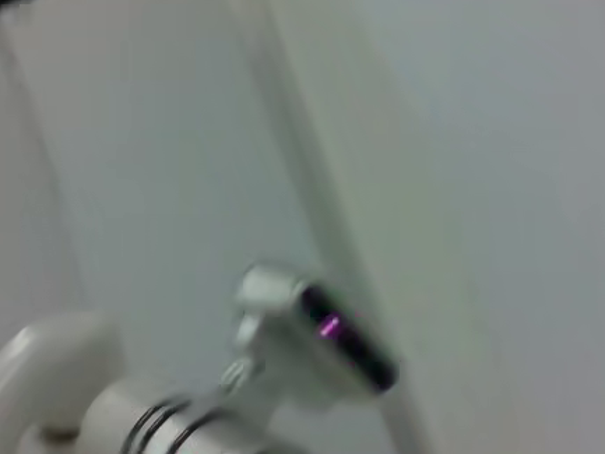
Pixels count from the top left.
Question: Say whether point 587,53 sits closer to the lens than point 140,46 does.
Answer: yes

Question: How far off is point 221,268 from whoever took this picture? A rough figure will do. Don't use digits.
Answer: one hundred twenty-five centimetres

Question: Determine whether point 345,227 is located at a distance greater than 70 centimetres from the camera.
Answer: yes

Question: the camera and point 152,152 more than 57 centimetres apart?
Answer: yes

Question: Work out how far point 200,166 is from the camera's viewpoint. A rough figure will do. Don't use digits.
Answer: one hundred twenty-six centimetres

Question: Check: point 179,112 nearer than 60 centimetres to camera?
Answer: no

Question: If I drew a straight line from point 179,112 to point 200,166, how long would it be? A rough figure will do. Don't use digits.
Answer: nine centimetres

